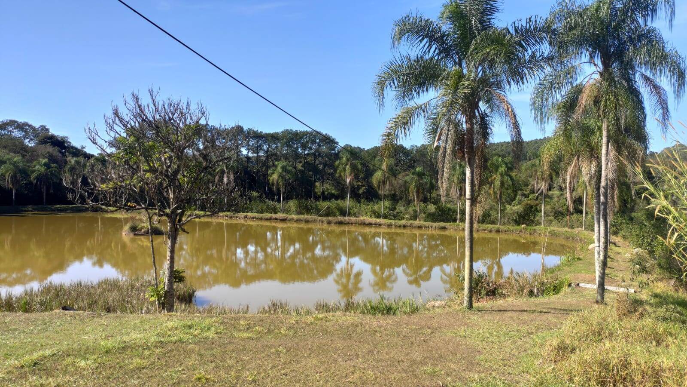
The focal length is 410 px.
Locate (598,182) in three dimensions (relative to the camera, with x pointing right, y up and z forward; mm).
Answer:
(6832, 294, 10875)

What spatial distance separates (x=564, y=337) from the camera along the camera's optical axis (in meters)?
5.33

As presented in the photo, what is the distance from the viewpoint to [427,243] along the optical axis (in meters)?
26.2

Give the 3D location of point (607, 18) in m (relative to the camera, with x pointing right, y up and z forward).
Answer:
(5.56, 3.67, 8.54)

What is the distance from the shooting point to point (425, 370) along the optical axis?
4957mm

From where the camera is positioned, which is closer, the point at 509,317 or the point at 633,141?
the point at 509,317

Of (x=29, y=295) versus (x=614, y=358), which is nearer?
(x=614, y=358)

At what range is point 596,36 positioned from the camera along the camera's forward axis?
859cm

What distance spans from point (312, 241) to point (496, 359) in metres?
20.9

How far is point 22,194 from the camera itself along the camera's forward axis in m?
47.9

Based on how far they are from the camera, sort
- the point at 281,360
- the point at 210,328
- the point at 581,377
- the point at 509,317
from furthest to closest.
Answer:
the point at 509,317 > the point at 210,328 > the point at 281,360 > the point at 581,377

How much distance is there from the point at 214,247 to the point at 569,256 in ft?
57.2

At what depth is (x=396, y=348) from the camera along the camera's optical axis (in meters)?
5.80

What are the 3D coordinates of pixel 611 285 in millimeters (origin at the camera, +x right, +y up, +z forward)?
(7621, -2610, 11547)

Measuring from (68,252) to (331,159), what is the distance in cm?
4240

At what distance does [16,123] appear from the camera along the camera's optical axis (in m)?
63.9

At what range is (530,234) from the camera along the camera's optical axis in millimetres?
31875

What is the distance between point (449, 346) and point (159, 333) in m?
4.25

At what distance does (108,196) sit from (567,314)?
1027cm

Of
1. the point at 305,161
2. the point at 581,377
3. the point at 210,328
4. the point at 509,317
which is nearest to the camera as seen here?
the point at 581,377

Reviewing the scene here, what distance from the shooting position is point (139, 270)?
14.9m

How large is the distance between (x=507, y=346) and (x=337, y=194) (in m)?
49.7

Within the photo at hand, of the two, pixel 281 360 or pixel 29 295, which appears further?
pixel 29 295
